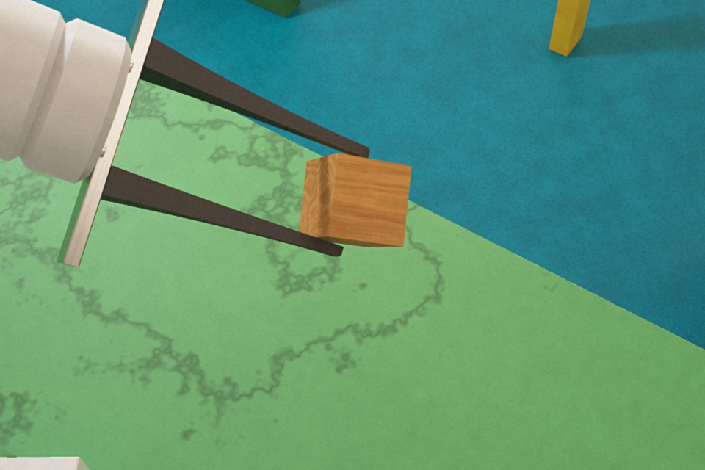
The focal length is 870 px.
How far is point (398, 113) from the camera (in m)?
1.659
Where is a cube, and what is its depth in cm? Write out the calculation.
Position in the image: (355, 200)
Edge pixels: (302, 194), (407, 206)
Span in the image = sqrt((407 - 302)**2 + (206 - 194)**2) = 106 px
Physical span ~ 4.8 cm
Distance from the camera = focal length * physical span / span in the image = 870 * 4.8 / 106 = 39.4 cm
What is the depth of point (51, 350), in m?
0.540
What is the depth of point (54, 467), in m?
0.428
